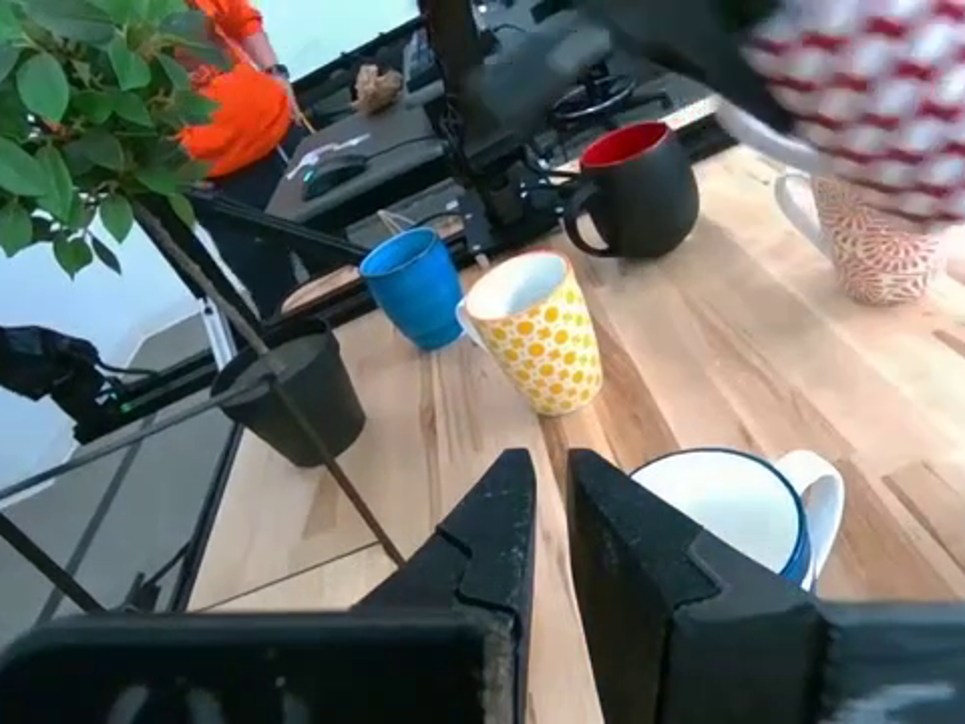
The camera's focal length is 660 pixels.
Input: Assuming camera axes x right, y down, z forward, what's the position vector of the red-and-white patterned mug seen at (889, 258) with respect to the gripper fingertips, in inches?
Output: (10.0, -3.5, 12.8)
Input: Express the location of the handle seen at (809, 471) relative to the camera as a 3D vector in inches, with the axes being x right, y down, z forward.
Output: (5.3, 1.8, 10.9)
